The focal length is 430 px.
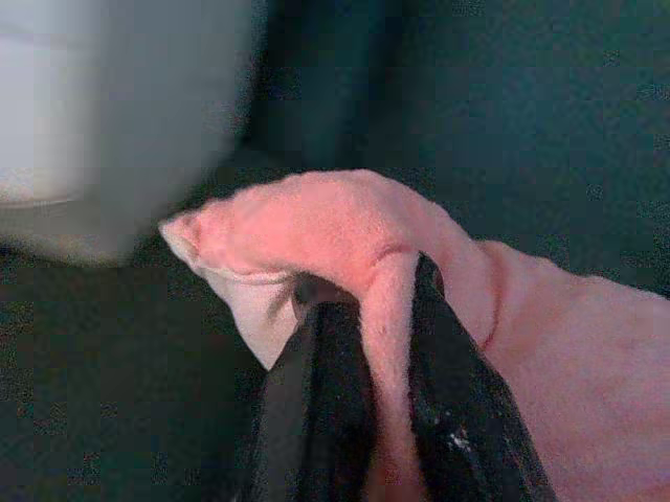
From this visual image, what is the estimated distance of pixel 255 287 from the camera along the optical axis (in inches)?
4.43

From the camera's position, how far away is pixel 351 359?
0.065 metres

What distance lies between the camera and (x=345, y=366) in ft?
0.208

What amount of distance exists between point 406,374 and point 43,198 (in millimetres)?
238

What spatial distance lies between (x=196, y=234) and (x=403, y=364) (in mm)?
113

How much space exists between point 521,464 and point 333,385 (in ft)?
0.089

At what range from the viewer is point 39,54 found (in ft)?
0.655

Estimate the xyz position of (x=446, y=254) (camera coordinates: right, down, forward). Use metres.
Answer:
(0.028, 0.001, 0.112)

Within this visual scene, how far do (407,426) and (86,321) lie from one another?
30.5 cm

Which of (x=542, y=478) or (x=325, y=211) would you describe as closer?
(x=542, y=478)

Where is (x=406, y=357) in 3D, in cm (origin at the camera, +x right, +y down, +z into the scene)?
(1.0, 1.6, 6.3)

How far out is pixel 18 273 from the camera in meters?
0.306

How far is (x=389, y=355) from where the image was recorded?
6.4 centimetres

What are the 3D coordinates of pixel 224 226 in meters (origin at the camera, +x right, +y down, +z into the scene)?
(-0.036, -0.008, 0.131)

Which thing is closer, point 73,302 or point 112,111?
point 112,111

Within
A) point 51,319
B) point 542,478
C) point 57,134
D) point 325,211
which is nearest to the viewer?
point 542,478

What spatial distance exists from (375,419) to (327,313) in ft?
0.059

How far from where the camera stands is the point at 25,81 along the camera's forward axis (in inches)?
7.98

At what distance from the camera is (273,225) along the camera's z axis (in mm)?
95

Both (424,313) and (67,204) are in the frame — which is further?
(67,204)

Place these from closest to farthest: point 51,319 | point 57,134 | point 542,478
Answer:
point 542,478
point 57,134
point 51,319

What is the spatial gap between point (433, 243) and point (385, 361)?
1.94 inches

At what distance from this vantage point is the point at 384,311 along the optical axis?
67 mm
